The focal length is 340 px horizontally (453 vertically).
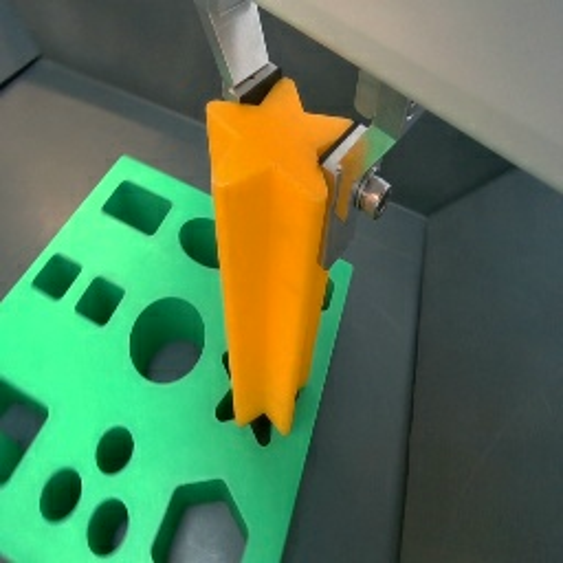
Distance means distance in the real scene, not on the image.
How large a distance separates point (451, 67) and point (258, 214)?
0.218 ft

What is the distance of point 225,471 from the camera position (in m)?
0.21

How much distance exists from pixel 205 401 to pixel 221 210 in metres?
0.14

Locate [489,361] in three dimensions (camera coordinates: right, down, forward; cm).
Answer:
(16.2, 4.6, 25.8)

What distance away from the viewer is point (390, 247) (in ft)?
1.22

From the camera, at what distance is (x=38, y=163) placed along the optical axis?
0.37m

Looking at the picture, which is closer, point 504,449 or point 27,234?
point 504,449

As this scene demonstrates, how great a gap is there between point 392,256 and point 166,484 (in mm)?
276

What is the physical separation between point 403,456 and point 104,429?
220 millimetres

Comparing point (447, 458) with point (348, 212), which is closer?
point (348, 212)

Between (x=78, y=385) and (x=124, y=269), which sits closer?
(x=78, y=385)

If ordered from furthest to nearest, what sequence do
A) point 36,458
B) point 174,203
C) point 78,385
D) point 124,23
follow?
point 124,23
point 174,203
point 78,385
point 36,458

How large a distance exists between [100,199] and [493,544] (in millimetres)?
340

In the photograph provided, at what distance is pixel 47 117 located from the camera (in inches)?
16.12

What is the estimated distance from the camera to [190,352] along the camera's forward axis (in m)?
0.29

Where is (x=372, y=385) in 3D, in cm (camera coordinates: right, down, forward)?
(8.5, 6.8, 29.7)

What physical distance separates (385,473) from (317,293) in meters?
0.18

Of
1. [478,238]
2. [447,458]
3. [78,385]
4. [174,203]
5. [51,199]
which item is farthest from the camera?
[51,199]

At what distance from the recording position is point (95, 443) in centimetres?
20.6

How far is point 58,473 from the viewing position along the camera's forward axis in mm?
199

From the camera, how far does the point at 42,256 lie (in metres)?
0.26

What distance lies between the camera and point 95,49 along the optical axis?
0.43 meters

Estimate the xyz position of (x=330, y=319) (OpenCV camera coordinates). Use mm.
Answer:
(43, 22, 263)
